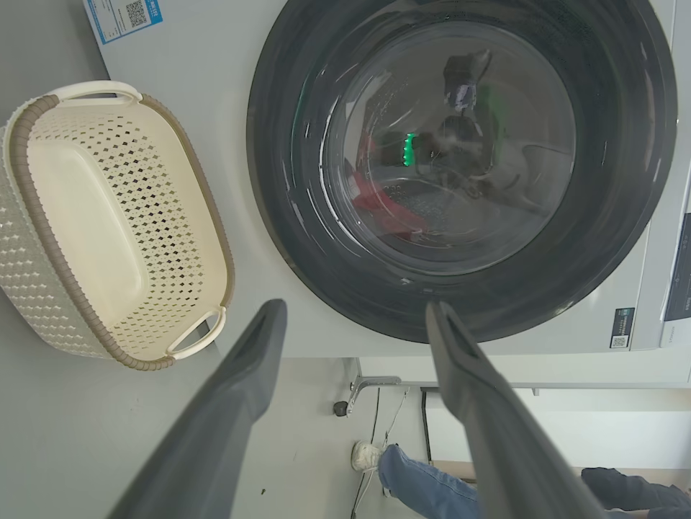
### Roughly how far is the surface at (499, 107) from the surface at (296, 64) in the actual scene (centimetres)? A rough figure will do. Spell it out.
Twenty-three centimetres

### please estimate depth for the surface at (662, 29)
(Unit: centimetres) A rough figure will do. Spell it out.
Twenty-nine centimetres

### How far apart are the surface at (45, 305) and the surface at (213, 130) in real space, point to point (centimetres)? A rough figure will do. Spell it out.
Twenty-seven centimetres

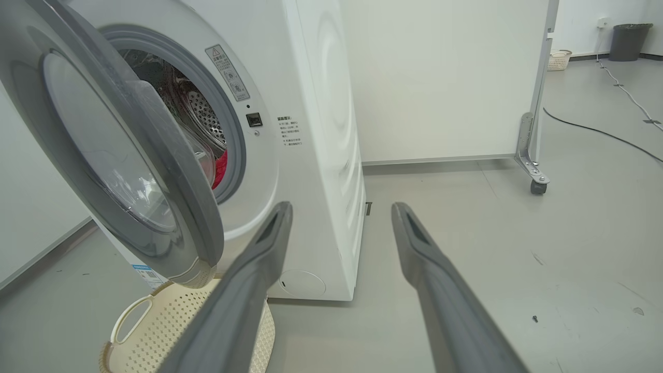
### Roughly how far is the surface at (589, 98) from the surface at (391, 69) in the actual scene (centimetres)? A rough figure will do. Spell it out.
One hundred twenty-six centimetres

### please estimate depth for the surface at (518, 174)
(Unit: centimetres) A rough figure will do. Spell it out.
Eighty-six centimetres

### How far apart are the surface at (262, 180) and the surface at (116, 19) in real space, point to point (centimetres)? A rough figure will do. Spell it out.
Twenty-nine centimetres

